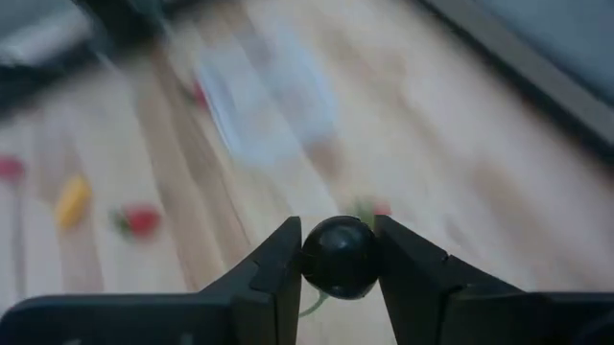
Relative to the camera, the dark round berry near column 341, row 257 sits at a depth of 93 mm.
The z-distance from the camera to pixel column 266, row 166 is 357 mm.
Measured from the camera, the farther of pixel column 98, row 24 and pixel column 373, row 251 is pixel column 98, row 24.
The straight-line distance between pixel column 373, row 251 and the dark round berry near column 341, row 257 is 11 mm.
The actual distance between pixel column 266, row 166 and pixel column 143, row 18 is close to 329 mm.
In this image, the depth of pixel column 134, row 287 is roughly 324 mm.
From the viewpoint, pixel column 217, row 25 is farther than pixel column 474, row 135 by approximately 156 mm.
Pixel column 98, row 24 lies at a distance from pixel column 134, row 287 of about 395 mm.
